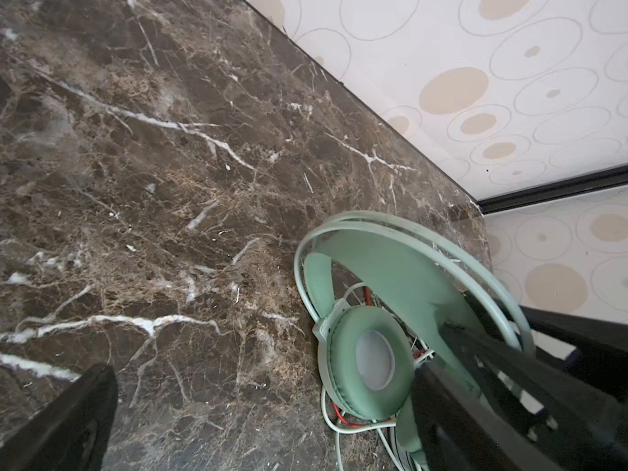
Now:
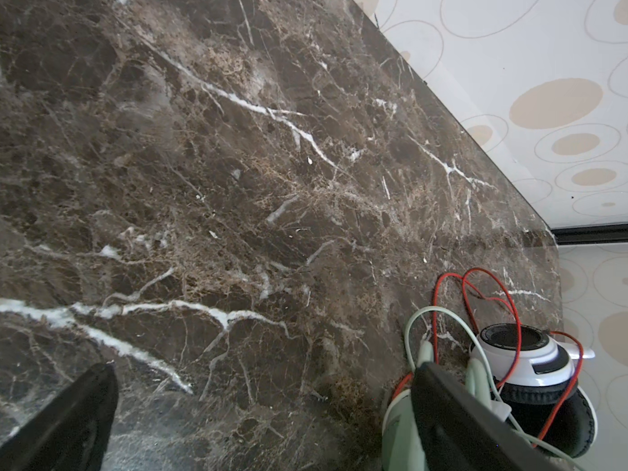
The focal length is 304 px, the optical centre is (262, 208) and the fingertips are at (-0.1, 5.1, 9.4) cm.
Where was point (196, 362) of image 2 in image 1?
[123, 371]
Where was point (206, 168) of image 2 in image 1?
[118, 186]
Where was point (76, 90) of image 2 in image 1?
out of view
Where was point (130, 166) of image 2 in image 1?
[34, 193]
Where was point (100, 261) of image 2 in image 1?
[9, 289]
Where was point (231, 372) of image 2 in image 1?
[161, 375]
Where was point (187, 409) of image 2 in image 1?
[117, 417]
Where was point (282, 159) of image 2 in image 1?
[198, 168]
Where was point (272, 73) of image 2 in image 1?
[180, 90]
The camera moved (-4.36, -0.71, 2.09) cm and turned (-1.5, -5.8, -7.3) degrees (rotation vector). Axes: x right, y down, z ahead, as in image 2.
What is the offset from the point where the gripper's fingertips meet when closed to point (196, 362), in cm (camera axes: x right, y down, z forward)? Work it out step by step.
In image 1: (123, 371)
Lens distortion: small
Without the rotation = (123, 371) rotated by (1.5, 5.8, 7.3) degrees = (142, 338)
Parallax in x = 142 − 196 = -54 px
Pixels from centre = 142 − 262 = -120 px
Depth = (focal length × move right − pixels from centre × move ahead) ÷ parallax = (304 × (-4.36) − (-120) × 2.09) ÷ (-54) = (-1325.44 − (-250.8)) ÷ (-54) = -1074.64 ÷ (-54) = 19.9 cm
Right of the camera ≈ -4.3 cm
Down from the camera ≈ 9.5 cm
From the fingertips = (right, down, depth) − fingertips = (-4.3, 9.5, 19.9) − (-0.1, 5.1, 9.4) = (-4.2, 4.4, 10.5) cm
Between the fingers? no
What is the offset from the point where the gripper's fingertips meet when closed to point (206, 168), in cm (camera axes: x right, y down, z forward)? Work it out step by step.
In image 1: (118, 186)
Lens distortion: small
Without the rotation = (118, 186) rotated by (1.5, 5.8, 7.3) degrees = (158, 164)
Parallax in x = 158 − 206 = -48 px
Pixels from centre = 158 − 262 = -104 px
Depth = (focal length × move right − pixels from centre × move ahead) ÷ parallax = (304 × (-4.36) − (-104) × 2.09) ÷ (-48) = (-1325.44 − (-217.36)) ÷ (-48) = -1108.08 ÷ (-48) = 23.1 cm
Right of the camera = (x − centre x) × depth ÷ focal length = (206 − 262) × 23.1 ÷ 304 = -4.3 cm
Down from the camera = (y − centre y) × depth ÷ focal length = (168 − 208) × 23.1 ÷ 304 = -3.0 cm
From the fingertips = (right, down, depth) − fingertips = (-4.3, -3.0, 23.1) − (-0.1, 5.1, 9.4) = (-4.2, -8.1, 13.7) cm
Between the fingers? no
